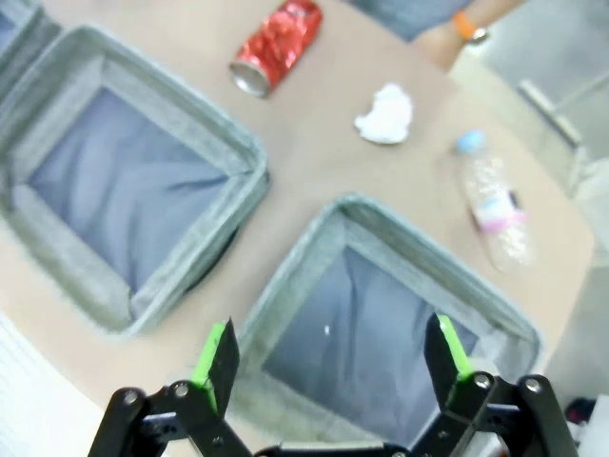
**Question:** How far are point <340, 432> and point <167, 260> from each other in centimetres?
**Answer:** 26.1 cm

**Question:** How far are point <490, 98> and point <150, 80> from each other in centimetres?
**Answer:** 159.6 cm

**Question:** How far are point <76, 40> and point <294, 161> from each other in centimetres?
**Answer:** 29.1 cm

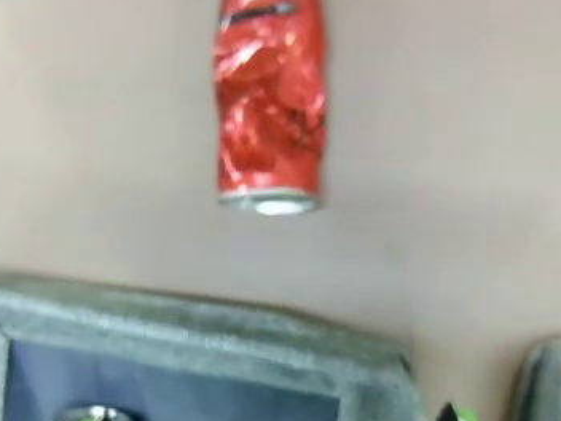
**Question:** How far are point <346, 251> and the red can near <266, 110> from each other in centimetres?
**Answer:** 8.8 cm

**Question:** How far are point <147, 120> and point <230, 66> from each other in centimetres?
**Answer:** 7.3 cm

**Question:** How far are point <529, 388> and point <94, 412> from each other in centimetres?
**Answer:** 24.9 cm

